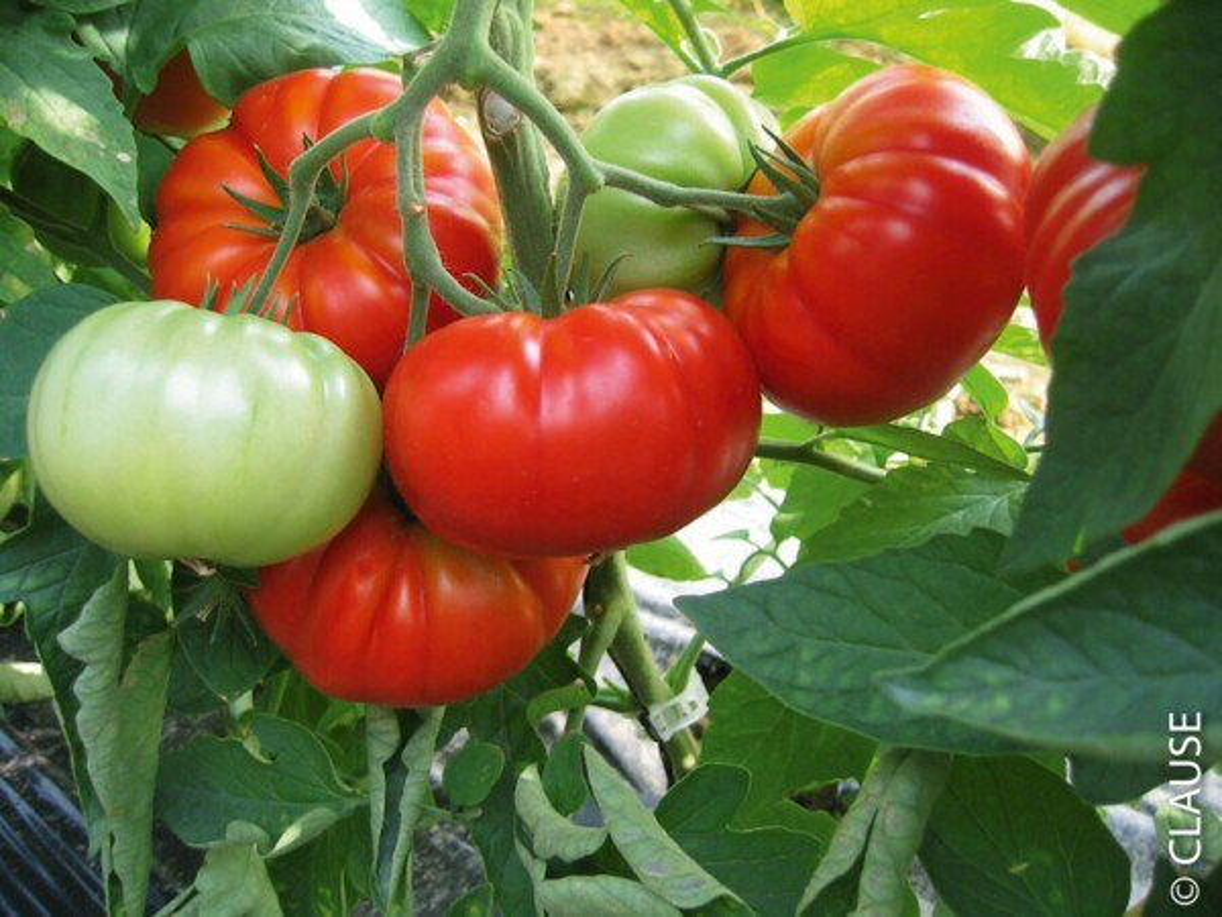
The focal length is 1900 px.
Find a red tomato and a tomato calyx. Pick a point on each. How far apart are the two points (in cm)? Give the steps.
Red tomato: at (571, 424), depth ≈ 47.8 cm
Tomato calyx: at (278, 210), depth ≈ 57.4 cm
Gap across the image ≈ 11.2 cm
Depth gap = 57.4 - 47.8 = 9.6 cm
Total distance = √(gap across the image² + depth gap²) = √(11.2² + 9.6²) = 14.8 cm
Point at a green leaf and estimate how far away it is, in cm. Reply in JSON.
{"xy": [862, 632], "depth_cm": 43.0}
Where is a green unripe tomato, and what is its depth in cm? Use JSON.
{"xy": [202, 433], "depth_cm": 47.2}
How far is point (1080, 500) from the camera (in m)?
0.35
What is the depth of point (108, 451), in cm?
47.0
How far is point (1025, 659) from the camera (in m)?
0.34
